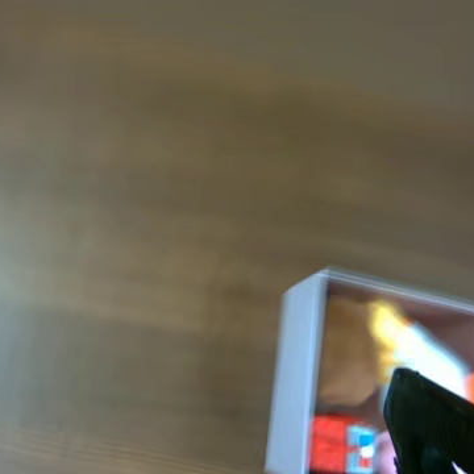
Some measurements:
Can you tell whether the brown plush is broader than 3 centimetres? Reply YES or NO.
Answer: YES
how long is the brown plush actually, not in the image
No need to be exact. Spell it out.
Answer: Ten centimetres
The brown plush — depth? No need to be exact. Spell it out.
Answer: Forty centimetres
